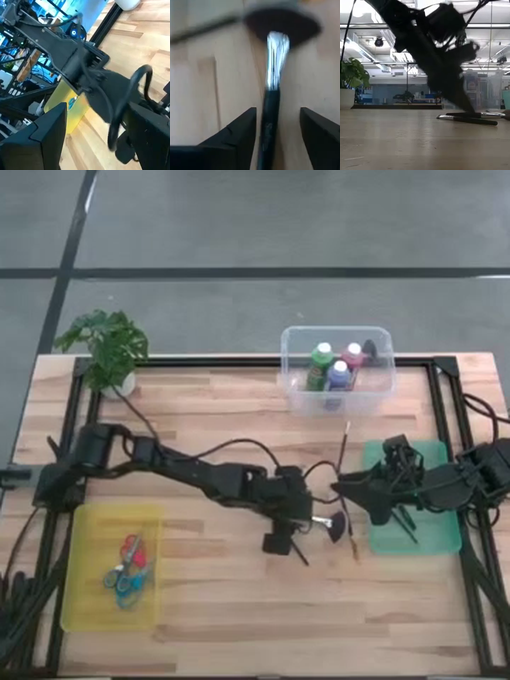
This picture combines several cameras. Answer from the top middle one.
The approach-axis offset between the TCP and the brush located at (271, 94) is 1.1 centimetres.
